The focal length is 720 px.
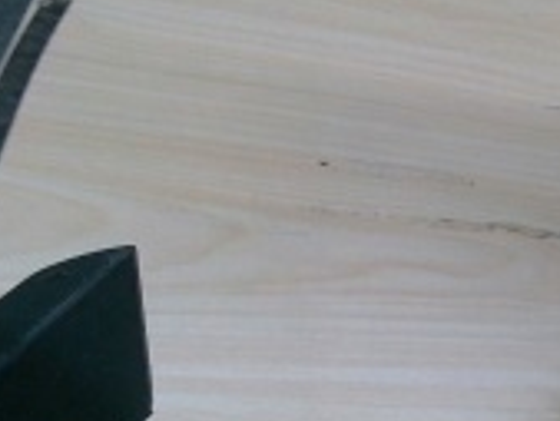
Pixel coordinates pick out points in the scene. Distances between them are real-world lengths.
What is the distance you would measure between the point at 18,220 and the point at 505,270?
161 mm

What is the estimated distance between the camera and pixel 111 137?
274mm

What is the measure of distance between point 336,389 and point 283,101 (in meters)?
0.133

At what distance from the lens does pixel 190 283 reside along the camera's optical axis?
232mm

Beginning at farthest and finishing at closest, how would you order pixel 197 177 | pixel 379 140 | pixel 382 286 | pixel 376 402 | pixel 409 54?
pixel 409 54 > pixel 379 140 > pixel 197 177 > pixel 382 286 > pixel 376 402

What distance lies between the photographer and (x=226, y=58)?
31.5 cm

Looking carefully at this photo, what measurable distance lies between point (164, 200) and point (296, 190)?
4.6cm

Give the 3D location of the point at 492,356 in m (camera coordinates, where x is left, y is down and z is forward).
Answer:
(-0.068, 0.047, 0.221)

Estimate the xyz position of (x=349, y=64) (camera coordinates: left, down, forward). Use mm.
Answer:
(-32, -65, 323)

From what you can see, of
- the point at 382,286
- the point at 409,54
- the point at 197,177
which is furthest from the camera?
the point at 409,54

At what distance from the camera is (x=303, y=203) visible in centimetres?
26.0

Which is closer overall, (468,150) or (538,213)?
(538,213)

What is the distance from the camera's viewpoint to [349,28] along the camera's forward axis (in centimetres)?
34.4

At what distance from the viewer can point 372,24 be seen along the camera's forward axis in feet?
1.142

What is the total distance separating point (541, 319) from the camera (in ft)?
0.764

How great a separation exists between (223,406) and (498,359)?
0.086m

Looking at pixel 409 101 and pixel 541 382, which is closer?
pixel 541 382

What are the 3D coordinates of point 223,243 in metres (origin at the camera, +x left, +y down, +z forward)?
(0.017, 0.011, 0.244)

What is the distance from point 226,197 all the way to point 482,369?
4.15 inches

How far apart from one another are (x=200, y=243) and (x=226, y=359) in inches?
1.77

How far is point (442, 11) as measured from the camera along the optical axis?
0.367 meters

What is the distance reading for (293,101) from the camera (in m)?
0.300

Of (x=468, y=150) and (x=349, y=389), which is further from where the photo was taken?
(x=468, y=150)
